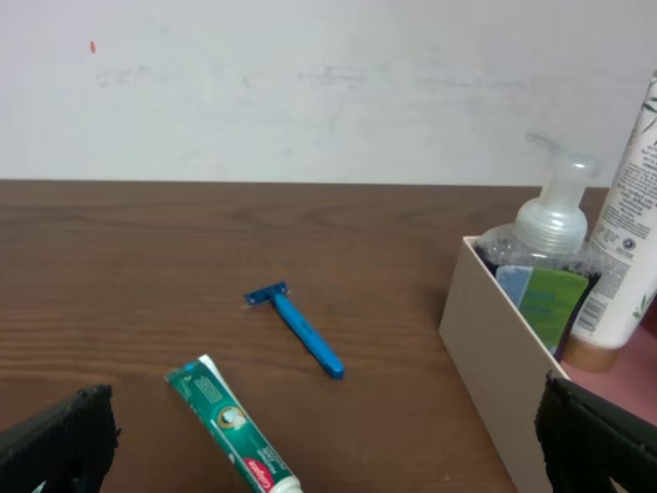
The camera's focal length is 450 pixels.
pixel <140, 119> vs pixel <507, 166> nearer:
pixel <140, 119>
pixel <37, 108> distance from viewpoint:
53.4 centimetres
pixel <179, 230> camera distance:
49.1 centimetres
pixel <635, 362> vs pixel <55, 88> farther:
pixel <55, 88>
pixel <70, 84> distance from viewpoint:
52.3 centimetres
